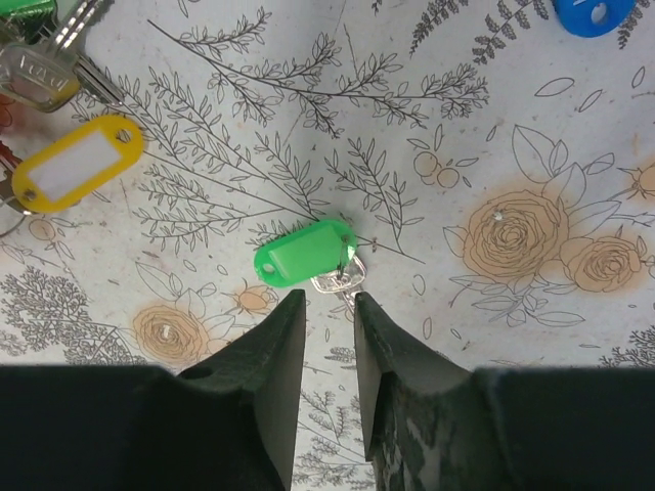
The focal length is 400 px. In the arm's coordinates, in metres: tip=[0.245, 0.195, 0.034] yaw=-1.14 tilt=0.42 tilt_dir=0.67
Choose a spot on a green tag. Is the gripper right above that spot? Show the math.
Green tag: at (314, 251)
Where the gripper would land: (336, 268)
Offset right in the image ~ -0.008 m
Offset up in the image ~ 0.008 m
Image right, in the arm's axes = (cos(yaw), sin(yaw)) = (cos(-1.14), sin(-1.14)) = (0.418, -0.909)
Image up, in the arm's axes = (-sin(yaw), cos(yaw)) = (0.909, 0.418)
Move = offset right * image right + offset up * image up = -0.008 * (0.418, -0.909) + 0.008 * (0.909, 0.418) = (0.004, 0.011) m
Goal = tip + move = (0.245, 0.195) + (0.004, 0.011) = (0.249, 0.206) m
Distance to move = sqrt(0.004**2 + 0.011**2) = 0.012 m
Lined up (within 0.02 m)? 0.012 < 0.02, so yes
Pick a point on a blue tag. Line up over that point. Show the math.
Blue tag: at (583, 17)
Where the gripper would land: (336, 268)
Offset right in the image ~ 0.077 m
Offset up in the image ~ 0.092 m
Image right, in the arm's axes = (cos(yaw), sin(yaw)) = (cos(-1.14), sin(-1.14)) = (0.418, -0.909)
Image up, in the arm's axes = (-sin(yaw), cos(yaw)) = (0.909, 0.418)
Move = offset right * image right + offset up * image up = 0.077 * (0.418, -0.909) + 0.092 * (0.909, 0.418) = (0.116, -0.032) m
Goal = tip + move = (0.245, 0.195) + (0.116, -0.032) = (0.361, 0.163) m
Distance to move = sqrt(0.116**2 + (-0.032)**2) = 0.120 m
Lined up to begin with (within 0.02 m)? 0.120 >= 0.02, so no
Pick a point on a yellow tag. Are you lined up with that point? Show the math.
Yellow tag: at (67, 171)
Where the gripper would land: (336, 268)
Offset right in the image ~ -0.098 m
Offset up in the image ~ 0.045 m
Image right, in the arm's axes = (cos(yaw), sin(yaw)) = (cos(-1.14), sin(-1.14)) = (0.418, -0.909)
Image up, in the arm's axes = (-sin(yaw), cos(yaw)) = (0.909, 0.418)
Move = offset right * image right + offset up * image up = -0.098 * (0.418, -0.909) + 0.045 * (0.909, 0.418) = (0.000, 0.108) m
Goal = tip + move = (0.245, 0.195) + (0.000, 0.108) = (0.245, 0.303) m
Distance to move = sqrt(0.000**2 + 0.108**2) = 0.108 m
Lined up (within 0.02 m)? 0.108 >= 0.02, so no
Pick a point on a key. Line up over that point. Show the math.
Key: at (37, 76)
Where the gripper would land: (336, 268)
Offset right in the image ~ -0.111 m
Offset up in the image ~ 0.076 m
Image right, in the arm's axes = (cos(yaw), sin(yaw)) = (cos(-1.14), sin(-1.14)) = (0.418, -0.909)
Image up, in the arm's axes = (-sin(yaw), cos(yaw)) = (0.909, 0.418)
Move = offset right * image right + offset up * image up = -0.111 * (0.418, -0.909) + 0.076 * (0.909, 0.418) = (0.023, 0.133) m
Goal = tip + move = (0.245, 0.195) + (0.023, 0.133) = (0.268, 0.328) m
Distance to move = sqrt(0.023**2 + 0.133**2) = 0.135 m
Lined up to begin with (within 0.02 m)? 0.135 >= 0.02, so no
